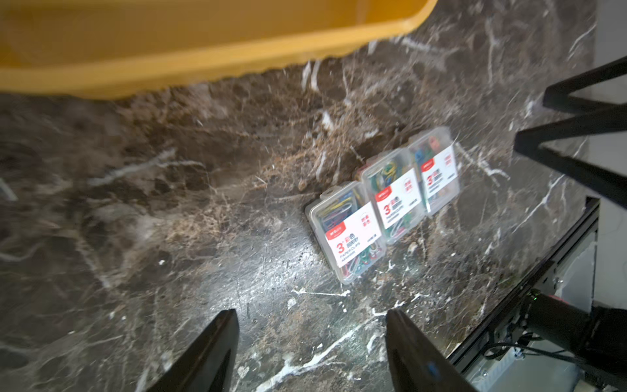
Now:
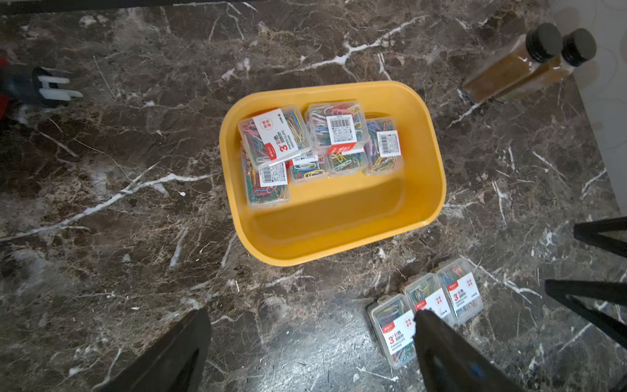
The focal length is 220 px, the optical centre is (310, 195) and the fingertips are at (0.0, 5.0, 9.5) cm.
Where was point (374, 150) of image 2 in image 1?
out of view
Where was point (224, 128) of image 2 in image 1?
out of view
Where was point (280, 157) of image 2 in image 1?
out of view
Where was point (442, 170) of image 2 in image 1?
out of view
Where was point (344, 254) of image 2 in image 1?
[260, 118]
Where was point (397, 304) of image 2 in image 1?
[350, 196]
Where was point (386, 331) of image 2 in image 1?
[333, 236]
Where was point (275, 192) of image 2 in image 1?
out of view
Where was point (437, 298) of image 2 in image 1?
[406, 182]
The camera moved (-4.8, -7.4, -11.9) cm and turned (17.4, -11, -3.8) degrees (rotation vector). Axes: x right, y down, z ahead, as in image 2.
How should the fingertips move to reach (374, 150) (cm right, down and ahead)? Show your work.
Match in image 1: out of view, so can't triangulate
Depth ≈ 28.7 cm
Right of the camera ≈ 8.3 cm
Down from the camera ≈ -5.5 cm
Offset = (right, down, depth) - fingertips = (8.3, -5.5, 28.7) - (0.0, 5.0, 9.5) = (8.3, -10.5, 19.2) cm
Between the fingers? no
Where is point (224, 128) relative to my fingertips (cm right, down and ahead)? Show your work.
Match in image 1: out of view, so can't triangulate
Depth ≈ 20.7 cm
Right of the camera ≈ -8.1 cm
Down from the camera ≈ -5.9 cm
Offset = (right, down, depth) - fingertips = (-8.1, -5.9, 20.7) - (0.0, 5.0, 9.5) = (-8.1, -10.9, 11.2) cm
Between the fingers? no
